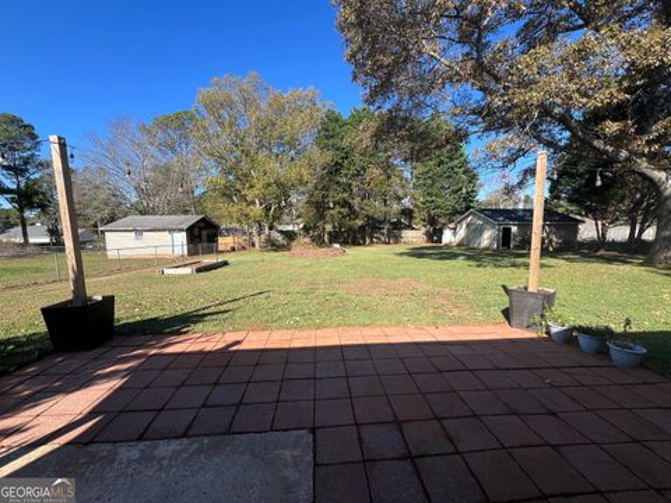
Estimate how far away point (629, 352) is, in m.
3.148
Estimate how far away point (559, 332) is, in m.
3.852
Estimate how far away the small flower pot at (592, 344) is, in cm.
352.9
